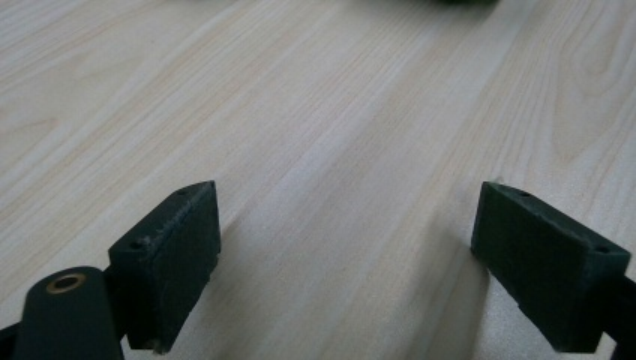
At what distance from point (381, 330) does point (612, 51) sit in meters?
0.16

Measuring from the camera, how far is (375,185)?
0.375 ft

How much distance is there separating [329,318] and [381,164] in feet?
0.18

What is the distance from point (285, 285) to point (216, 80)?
0.296ft

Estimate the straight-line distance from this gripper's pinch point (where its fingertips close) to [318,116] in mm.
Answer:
37

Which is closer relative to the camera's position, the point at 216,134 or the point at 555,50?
the point at 216,134

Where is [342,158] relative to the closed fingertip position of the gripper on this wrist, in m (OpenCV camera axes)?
(-0.001, -0.015, 0.006)

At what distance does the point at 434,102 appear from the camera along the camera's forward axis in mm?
132

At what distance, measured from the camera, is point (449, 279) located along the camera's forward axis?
3.91 inches

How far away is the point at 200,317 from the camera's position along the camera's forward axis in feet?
0.31

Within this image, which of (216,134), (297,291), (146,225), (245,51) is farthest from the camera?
(245,51)

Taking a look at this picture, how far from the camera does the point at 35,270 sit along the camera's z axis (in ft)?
0.33

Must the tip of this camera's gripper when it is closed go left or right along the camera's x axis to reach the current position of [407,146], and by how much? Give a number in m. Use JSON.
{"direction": "right", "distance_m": 0.024}

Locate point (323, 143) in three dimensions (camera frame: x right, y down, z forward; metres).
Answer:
(0.002, -0.014, 0.123)

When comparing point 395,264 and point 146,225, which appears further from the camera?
point 395,264

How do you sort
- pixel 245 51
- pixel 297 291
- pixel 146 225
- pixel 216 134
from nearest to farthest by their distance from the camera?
1. pixel 146 225
2. pixel 297 291
3. pixel 216 134
4. pixel 245 51

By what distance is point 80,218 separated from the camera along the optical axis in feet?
0.36

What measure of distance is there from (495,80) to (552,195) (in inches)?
2.15

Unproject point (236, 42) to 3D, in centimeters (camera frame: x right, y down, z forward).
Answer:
(-3.7, -6.3, 14.8)

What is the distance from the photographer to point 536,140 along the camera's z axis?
0.12 meters

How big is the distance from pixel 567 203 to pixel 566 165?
0.02 metres

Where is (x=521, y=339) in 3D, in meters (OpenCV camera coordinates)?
(0.057, 0.045, 0.091)

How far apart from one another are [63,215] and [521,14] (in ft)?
0.70

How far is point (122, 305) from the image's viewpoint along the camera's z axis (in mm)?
61

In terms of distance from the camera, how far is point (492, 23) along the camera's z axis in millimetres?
155

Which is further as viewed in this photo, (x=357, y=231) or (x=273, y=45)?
(x=273, y=45)

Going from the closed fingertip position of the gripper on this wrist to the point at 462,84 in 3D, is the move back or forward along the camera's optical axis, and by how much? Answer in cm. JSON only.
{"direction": "forward", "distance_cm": 2.3}
